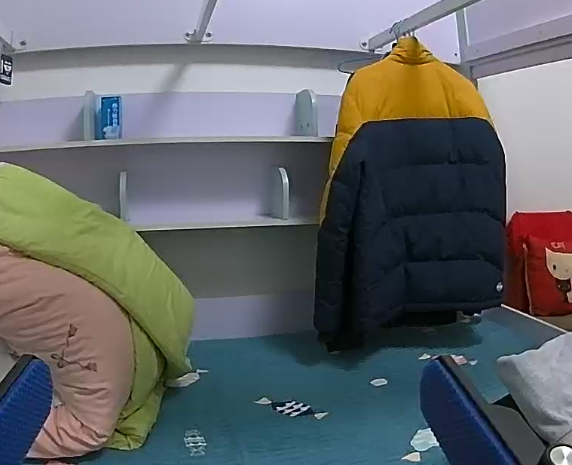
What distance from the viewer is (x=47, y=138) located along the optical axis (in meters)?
1.22

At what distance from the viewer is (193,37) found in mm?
1268

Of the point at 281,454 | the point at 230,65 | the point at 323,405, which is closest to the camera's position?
the point at 281,454

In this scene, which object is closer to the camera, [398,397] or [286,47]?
[398,397]

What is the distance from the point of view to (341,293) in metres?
1.20

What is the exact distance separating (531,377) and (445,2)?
0.88 meters

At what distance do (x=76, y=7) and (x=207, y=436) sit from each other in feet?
4.04

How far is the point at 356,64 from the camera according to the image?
4.810 ft

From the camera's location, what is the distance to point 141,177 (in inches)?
50.98

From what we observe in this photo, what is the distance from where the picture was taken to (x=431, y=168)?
121.5 centimetres

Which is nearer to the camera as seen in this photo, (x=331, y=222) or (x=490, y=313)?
(x=331, y=222)

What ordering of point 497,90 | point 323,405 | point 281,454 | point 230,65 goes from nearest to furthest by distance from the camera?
1. point 281,454
2. point 323,405
3. point 230,65
4. point 497,90

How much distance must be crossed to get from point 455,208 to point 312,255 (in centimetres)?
49.3

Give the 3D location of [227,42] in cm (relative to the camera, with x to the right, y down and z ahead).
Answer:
(-16.9, -57.5, 131.6)

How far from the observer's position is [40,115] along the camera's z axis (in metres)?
1.20

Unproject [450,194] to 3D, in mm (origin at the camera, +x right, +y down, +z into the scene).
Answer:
(456, -102, 1226)

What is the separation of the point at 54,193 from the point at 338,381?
33.25 inches

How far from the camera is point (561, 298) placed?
5.219ft

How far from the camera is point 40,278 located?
30.84 inches

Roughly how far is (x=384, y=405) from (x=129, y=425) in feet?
1.92

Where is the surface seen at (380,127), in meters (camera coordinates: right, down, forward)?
(0.245, -0.265, 1.151)

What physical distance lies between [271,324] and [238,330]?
110mm

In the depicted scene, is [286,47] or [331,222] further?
[286,47]
